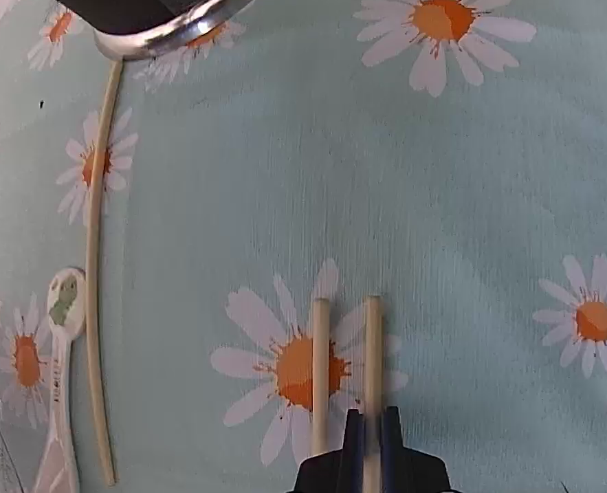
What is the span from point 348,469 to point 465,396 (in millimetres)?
49

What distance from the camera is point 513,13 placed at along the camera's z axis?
0.126 m

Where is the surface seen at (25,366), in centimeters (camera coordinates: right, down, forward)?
(-14.9, 5.4, 18.0)

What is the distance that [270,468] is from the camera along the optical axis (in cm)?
13.1

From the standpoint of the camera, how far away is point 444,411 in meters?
0.115

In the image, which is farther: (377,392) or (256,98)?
(256,98)

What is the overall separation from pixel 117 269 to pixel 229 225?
5.5 centimetres

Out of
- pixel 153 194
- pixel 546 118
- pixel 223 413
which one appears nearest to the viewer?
pixel 546 118

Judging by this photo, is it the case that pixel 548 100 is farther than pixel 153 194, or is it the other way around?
pixel 153 194

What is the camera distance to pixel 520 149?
11.9 cm

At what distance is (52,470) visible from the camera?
159 mm

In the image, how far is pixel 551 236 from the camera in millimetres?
112

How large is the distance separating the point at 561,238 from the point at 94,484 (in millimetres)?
216

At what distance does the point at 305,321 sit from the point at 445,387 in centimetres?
4.9

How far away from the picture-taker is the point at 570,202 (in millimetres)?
112

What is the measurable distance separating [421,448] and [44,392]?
0.178m

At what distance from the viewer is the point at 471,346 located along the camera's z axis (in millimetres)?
116

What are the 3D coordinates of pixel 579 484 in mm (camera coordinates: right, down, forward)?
(86, 73, 96)

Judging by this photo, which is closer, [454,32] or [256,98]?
[454,32]

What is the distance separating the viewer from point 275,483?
129 millimetres

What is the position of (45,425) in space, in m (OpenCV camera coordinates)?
(-0.136, 0.082, 0.172)

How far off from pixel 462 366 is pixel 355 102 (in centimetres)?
9.4

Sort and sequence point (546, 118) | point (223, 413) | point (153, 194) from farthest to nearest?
point (153, 194), point (223, 413), point (546, 118)
